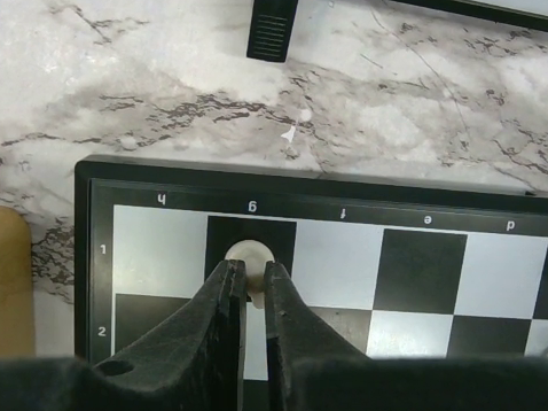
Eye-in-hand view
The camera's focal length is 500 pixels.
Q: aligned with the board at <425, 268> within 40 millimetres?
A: No.
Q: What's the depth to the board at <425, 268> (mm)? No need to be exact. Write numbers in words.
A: One hundred eighty-four millimetres.
